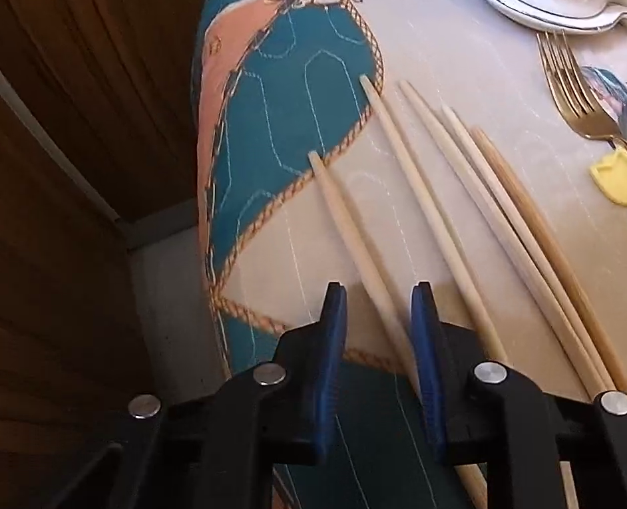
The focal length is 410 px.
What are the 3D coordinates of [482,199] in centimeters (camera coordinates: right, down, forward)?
(6.2, -2.0, 14.2)

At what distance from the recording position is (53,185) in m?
0.422

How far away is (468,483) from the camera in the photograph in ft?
0.340

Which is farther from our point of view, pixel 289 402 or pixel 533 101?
pixel 533 101

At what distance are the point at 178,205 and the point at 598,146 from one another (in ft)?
1.955

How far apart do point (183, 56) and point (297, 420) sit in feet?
1.420

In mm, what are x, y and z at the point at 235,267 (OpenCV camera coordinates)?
(-27, 5, 141)

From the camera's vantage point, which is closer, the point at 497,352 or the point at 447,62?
the point at 497,352

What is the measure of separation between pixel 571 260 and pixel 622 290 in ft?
0.082

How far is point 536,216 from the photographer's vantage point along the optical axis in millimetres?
137

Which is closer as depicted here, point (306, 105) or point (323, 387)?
point (323, 387)

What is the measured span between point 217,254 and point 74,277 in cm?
37.3

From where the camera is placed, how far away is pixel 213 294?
14.5 centimetres

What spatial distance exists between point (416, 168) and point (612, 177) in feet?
0.286

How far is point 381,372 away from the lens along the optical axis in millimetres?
121

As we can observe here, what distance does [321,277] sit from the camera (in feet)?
0.444

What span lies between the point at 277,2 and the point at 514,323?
0.195 m

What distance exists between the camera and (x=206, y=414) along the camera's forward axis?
0.252 ft

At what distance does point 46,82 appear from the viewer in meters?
0.352

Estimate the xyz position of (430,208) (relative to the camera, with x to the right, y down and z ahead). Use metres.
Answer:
(0.042, -0.016, 0.141)

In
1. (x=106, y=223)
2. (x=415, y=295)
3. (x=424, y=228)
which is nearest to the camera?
(x=415, y=295)

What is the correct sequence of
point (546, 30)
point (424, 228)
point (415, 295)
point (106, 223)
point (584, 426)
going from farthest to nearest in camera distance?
point (106, 223), point (546, 30), point (424, 228), point (415, 295), point (584, 426)

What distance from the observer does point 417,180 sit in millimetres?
145
